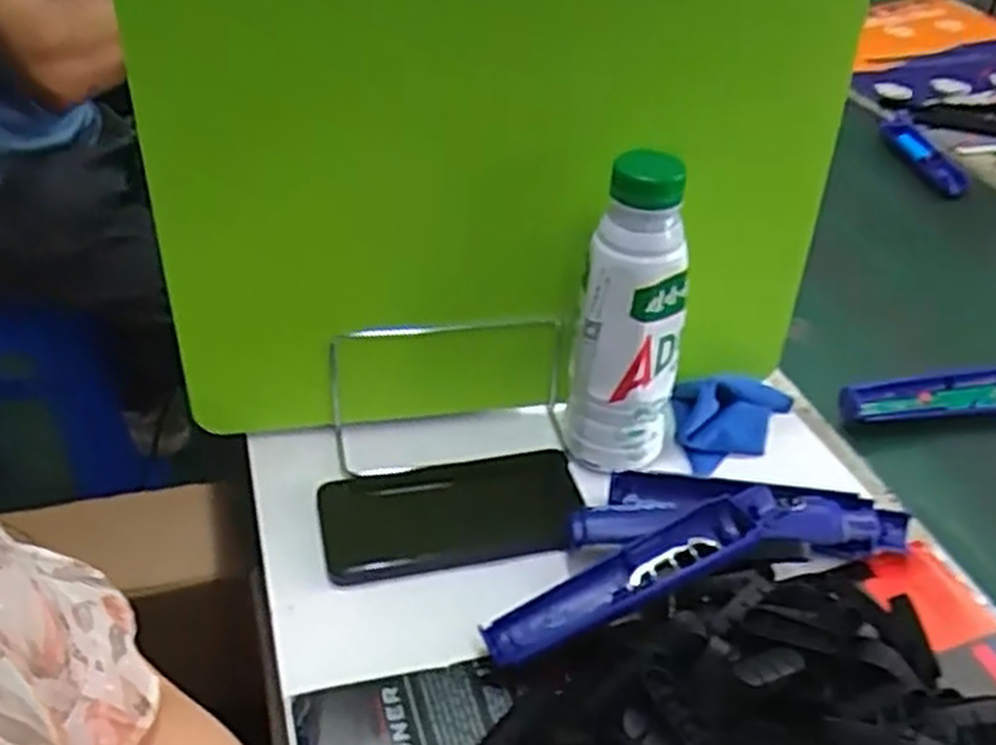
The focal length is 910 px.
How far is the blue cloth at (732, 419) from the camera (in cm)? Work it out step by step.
Endpoints: (671, 407), (792, 407)
Real size ≈ 8.0 cm
Apparent size = 792 - 671 = 121 px
Depth = focal length * real size / apparent size = 910 * 8.0 / 121 = 60.2 cm
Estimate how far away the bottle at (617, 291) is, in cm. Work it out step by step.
Endpoints: (656, 150), (607, 472)
Real size ≈ 19.0 cm
Apparent size = sqrt((656 - 607)^2 + (472 - 150)^2) = 326 px
Depth = focal length * real size / apparent size = 910 * 19.0 / 326 = 53.0 cm
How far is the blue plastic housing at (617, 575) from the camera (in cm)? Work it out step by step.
Endpoints: (487, 647), (776, 502)
Real size ≈ 17.0 cm
Apparent size = sqrt((776 - 487)^2 + (647 - 502)^2) = 323 px
Depth = focal length * real size / apparent size = 910 * 17.0 / 323 = 47.9 cm
